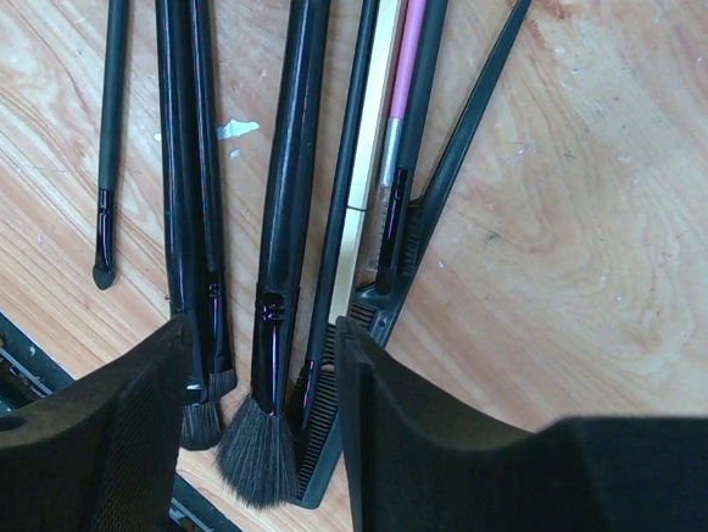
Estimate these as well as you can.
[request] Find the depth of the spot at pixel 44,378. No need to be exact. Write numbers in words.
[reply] twenty-two centimetres
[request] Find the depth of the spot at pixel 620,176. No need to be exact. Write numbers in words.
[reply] sixteen centimetres
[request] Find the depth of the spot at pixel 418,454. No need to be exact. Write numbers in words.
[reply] six centimetres
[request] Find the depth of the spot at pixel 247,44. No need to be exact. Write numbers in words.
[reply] fifteen centimetres
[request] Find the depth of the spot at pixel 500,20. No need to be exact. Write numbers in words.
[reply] fifteen centimetres
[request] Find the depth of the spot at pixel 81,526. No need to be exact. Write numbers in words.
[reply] six centimetres
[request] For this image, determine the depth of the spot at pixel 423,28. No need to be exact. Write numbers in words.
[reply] fifteen centimetres
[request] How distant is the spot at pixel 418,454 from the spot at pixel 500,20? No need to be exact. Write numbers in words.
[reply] thirteen centimetres
